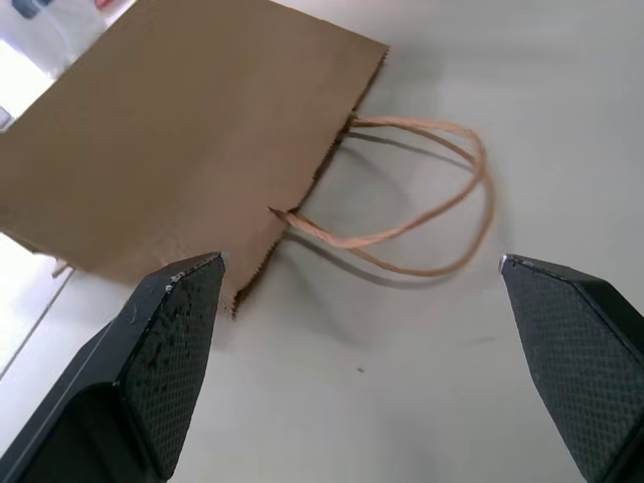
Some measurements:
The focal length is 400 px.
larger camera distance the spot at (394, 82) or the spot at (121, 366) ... the spot at (394, 82)
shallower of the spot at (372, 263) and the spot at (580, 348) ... the spot at (580, 348)
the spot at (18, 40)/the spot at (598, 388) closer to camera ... the spot at (598, 388)
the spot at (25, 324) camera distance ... 9.3 in
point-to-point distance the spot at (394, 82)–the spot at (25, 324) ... 10.5 in
